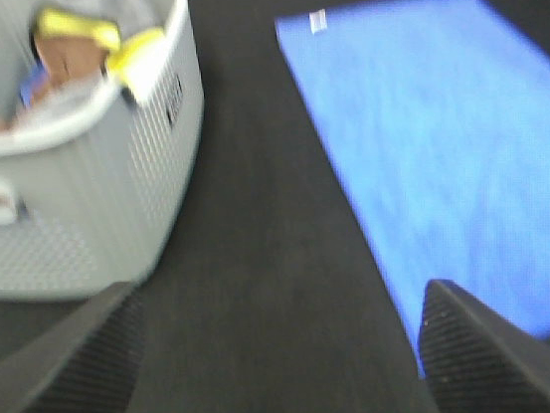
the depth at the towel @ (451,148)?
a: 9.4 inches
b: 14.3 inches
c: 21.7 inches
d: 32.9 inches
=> c: 21.7 inches
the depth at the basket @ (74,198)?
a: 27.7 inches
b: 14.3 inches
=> b: 14.3 inches
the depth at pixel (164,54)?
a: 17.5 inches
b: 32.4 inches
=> a: 17.5 inches
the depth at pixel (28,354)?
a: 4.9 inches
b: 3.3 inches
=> b: 3.3 inches
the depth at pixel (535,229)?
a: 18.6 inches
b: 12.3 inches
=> a: 18.6 inches
